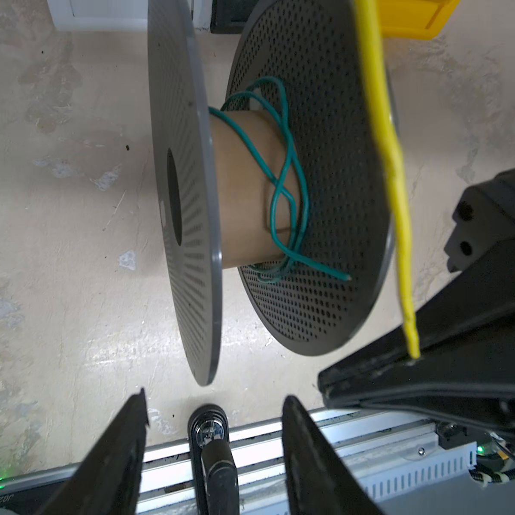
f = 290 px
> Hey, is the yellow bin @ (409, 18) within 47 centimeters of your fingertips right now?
yes
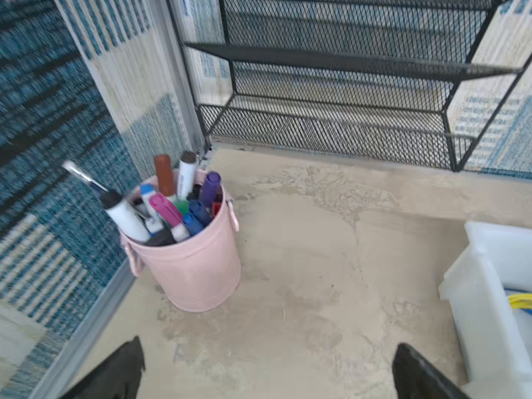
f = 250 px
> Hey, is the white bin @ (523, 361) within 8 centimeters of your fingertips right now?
no
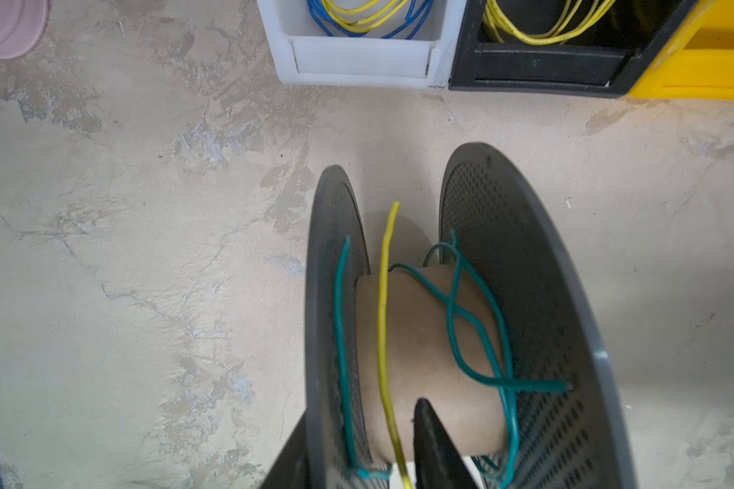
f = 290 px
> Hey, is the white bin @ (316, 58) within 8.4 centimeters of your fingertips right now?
no
